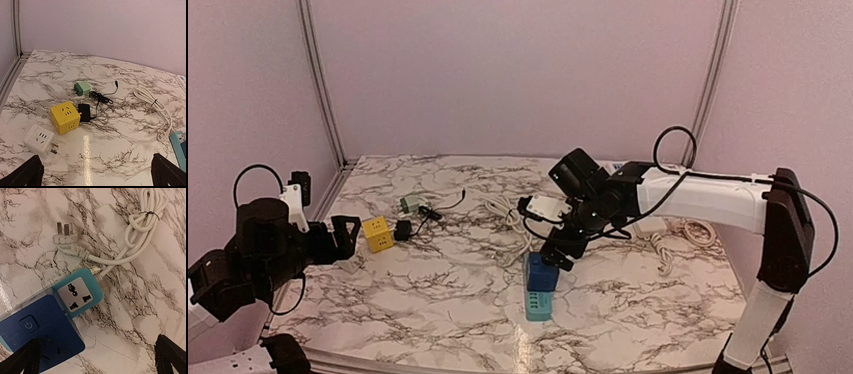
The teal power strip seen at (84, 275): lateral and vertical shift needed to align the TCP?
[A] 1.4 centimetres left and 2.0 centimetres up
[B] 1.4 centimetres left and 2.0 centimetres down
A
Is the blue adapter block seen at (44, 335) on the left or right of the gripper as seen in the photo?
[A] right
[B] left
B
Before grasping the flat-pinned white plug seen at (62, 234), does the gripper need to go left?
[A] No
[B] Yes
B
